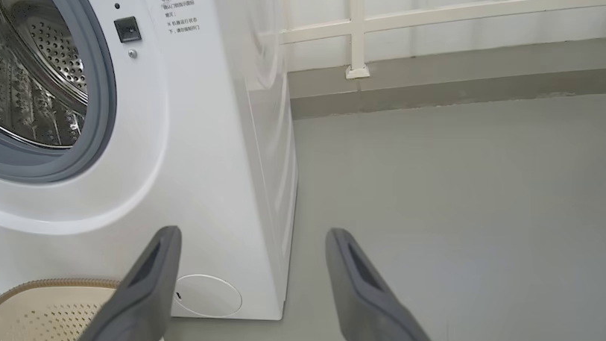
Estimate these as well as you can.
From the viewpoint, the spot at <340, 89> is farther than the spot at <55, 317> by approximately 0.559 meters.
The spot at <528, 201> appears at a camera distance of 0.756 meters.
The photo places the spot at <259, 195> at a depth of 0.445 meters.
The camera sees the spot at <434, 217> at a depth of 0.747 meters.
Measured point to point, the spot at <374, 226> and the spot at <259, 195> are 0.364 meters apart.
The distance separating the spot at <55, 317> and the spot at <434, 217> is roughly 0.707 meters.
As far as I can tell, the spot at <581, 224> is 0.695 meters from the camera.
